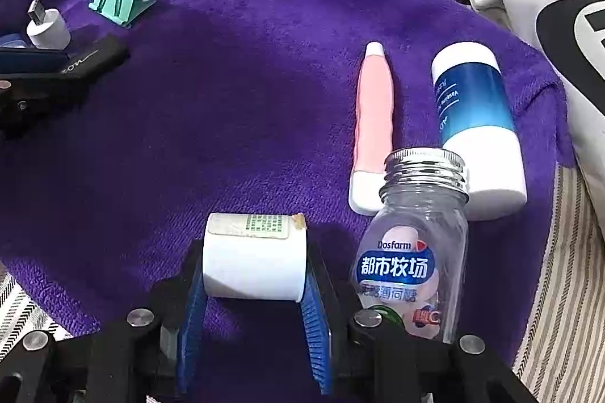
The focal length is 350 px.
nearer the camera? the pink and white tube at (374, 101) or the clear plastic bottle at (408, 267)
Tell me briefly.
The clear plastic bottle is closer.

